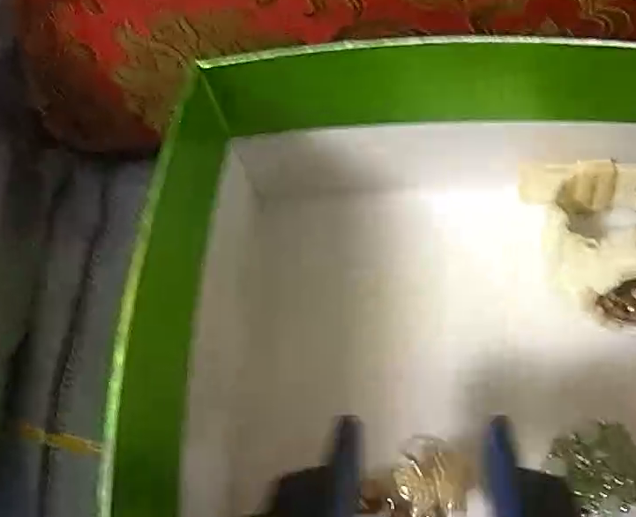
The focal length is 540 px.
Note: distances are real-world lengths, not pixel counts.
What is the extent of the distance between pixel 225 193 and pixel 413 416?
9.2 centimetres

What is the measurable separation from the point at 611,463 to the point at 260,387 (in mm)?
112

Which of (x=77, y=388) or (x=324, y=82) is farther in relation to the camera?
(x=77, y=388)

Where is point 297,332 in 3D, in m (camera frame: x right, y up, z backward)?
(-0.007, -0.024, -0.181)

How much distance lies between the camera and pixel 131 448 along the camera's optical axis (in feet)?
0.35

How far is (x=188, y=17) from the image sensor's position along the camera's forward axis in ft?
0.49

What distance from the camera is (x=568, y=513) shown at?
7.6 cm

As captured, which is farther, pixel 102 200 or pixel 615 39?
pixel 102 200

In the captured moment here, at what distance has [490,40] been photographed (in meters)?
0.13

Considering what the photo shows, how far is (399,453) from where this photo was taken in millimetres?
156

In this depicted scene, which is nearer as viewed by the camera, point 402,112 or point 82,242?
point 402,112

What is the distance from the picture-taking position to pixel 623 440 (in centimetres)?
13.1

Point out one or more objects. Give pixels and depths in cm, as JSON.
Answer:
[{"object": "gold ornament", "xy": [433, 483], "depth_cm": 14.8}, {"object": "green box", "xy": [173, 297], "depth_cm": 13.6}]

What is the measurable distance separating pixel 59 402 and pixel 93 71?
0.386 ft

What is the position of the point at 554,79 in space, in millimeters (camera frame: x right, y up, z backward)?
(67, 54, -142)

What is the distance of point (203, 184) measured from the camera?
0.513 feet

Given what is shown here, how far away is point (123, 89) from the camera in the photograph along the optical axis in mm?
182
